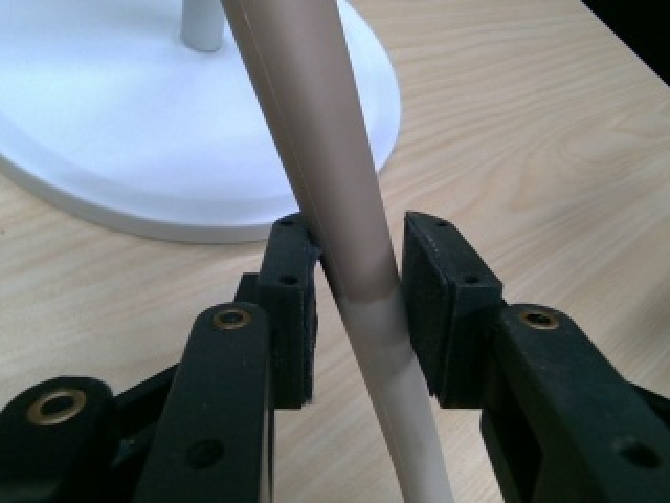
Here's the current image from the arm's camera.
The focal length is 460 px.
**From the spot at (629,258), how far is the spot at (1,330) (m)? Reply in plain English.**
0.306 m or so.

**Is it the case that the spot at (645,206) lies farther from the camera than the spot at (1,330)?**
yes

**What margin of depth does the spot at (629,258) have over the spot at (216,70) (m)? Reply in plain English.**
By about 0.061 m.

